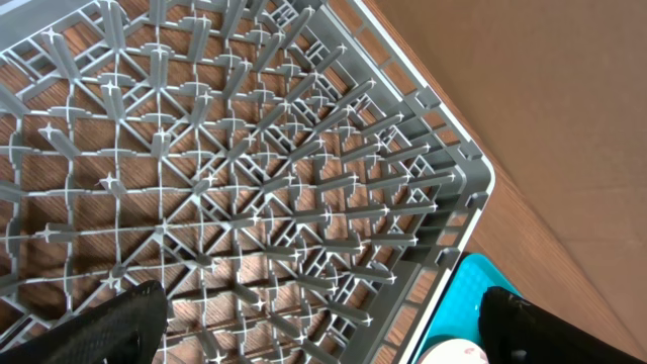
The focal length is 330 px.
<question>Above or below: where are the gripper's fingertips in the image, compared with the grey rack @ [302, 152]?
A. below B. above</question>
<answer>A</answer>
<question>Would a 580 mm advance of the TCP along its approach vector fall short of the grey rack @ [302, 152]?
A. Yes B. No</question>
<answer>B</answer>
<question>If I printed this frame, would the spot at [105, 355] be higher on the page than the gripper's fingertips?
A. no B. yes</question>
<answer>A</answer>
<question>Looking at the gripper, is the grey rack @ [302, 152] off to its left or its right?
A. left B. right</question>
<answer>A</answer>
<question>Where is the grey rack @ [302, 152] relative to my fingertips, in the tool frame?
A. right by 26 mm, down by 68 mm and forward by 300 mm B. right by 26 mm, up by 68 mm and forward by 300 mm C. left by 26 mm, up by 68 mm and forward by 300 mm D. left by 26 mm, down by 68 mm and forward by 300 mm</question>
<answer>D</answer>
